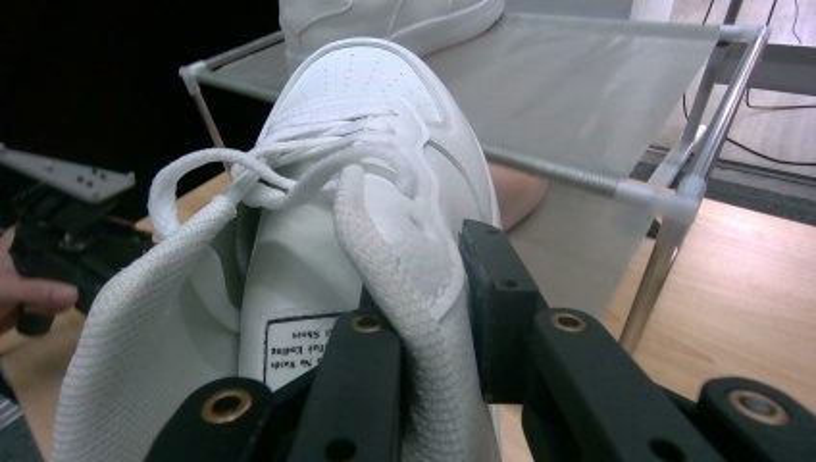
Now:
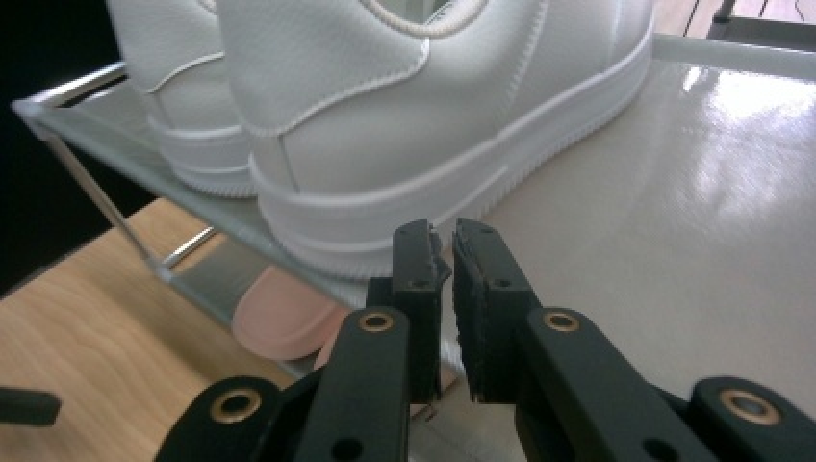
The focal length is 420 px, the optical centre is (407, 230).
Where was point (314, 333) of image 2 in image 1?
hidden
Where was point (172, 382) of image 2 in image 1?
hidden
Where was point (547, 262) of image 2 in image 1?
[508, 120]
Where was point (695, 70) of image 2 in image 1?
[618, 37]
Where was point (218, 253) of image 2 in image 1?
hidden
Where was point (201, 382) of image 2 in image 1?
hidden
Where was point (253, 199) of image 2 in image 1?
hidden
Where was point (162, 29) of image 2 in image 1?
out of view
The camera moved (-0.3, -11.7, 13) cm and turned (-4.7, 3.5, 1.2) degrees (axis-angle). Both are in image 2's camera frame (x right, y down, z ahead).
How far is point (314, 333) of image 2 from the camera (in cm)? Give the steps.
Match in image 1: hidden, so can't triangulate
Depth ≈ 32.5 cm
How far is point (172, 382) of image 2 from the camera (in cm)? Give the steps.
Match in image 1: hidden, so can't triangulate
Depth ≈ 34.2 cm
